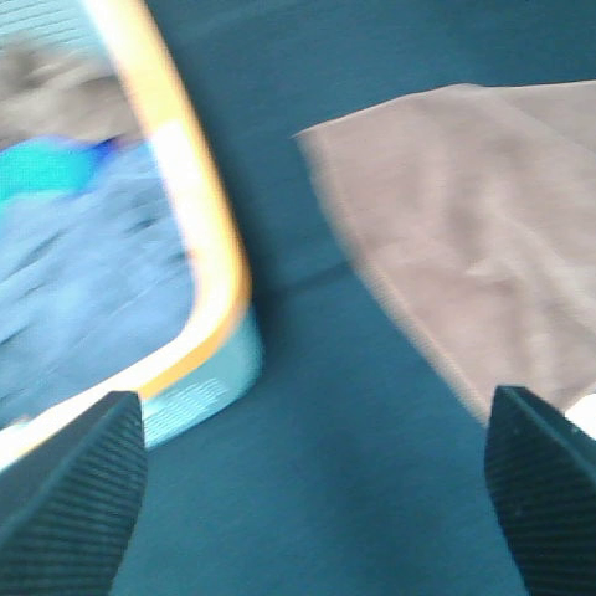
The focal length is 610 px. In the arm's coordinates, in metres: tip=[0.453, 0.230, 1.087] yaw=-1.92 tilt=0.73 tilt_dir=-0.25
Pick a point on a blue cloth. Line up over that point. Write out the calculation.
Blue cloth: pixel (81, 288)
Spot straight below the gripper: (342, 488)
Gap right in the picture ≈ -0.181 m
Gap up in the picture ≈ 0.130 m
Picture right, in the arm's axes = (cos(yaw), sin(yaw)) = (cos(-1.92), sin(-1.92)) = (-0.342, -0.940)
Picture up, in the arm's axes = (-sin(yaw), cos(yaw)) = (0.940, -0.342)
Move = gap right · picture right + gap up · picture up = -0.181 · (-0.342, -0.940) + 0.130 · (0.940, -0.342) = (0.184, 0.126) m
Target = tip + move = (0.453, 0.230) + (0.184, 0.126) = (0.637, 0.356) m
Distance to move = √(0.184² + 0.126²) = 0.223 m
Already lined up (within 0.02 m)? 0.223 ≥ 0.02, so no
